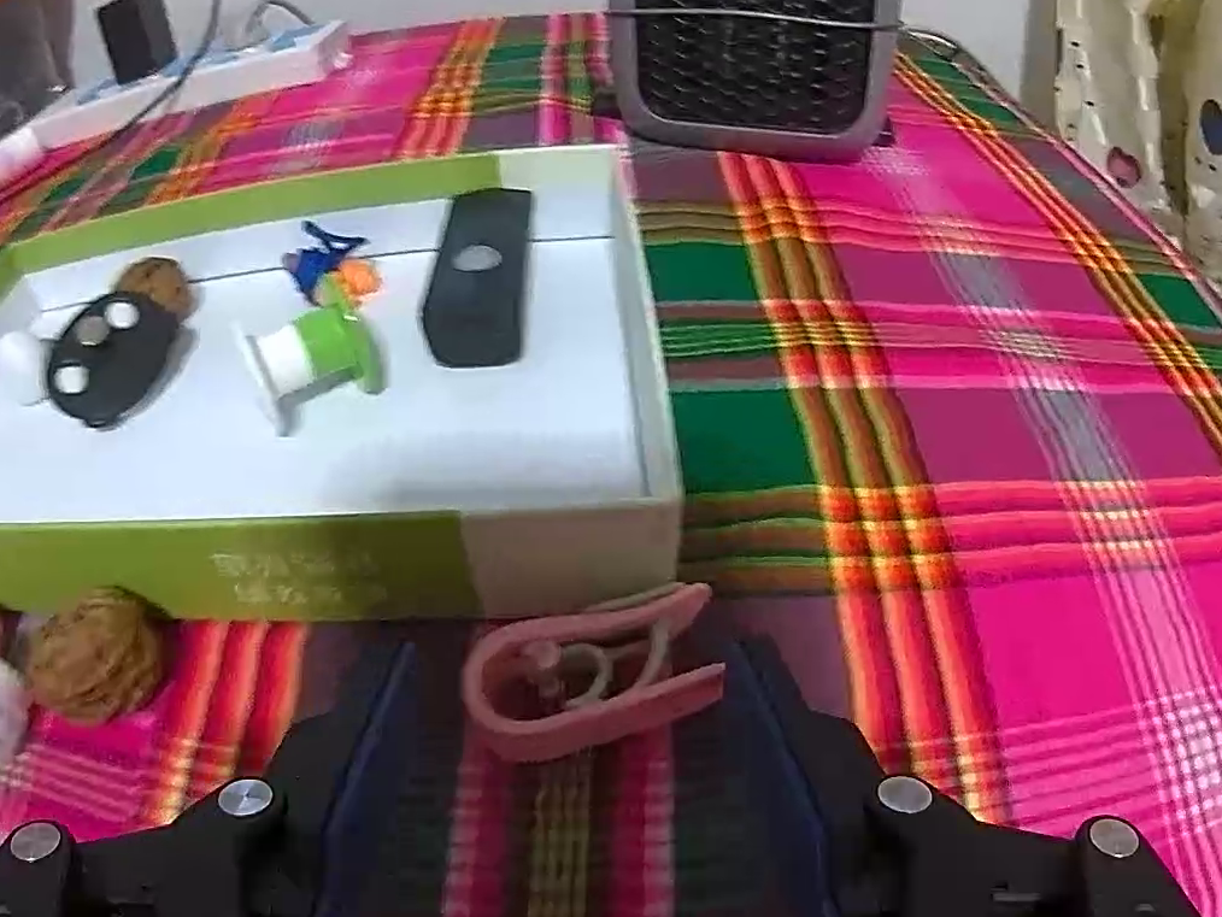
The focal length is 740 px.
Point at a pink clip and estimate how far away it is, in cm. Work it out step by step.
Pixel: (547, 656)
Opposite edges: (465, 707), (671, 659)
Apparent size = √((671 - 465)² + (707 - 659)²) = 212 px
Physical size ≈ 3.9 cm
Depth = focal length · physical size / apparent size = 740 · 3.9 / 212 = 13.6 cm
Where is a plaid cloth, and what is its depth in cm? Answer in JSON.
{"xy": [1029, 519], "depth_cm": 15.6}
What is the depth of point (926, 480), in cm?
16.7
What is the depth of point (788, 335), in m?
0.20
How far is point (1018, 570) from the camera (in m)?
0.15
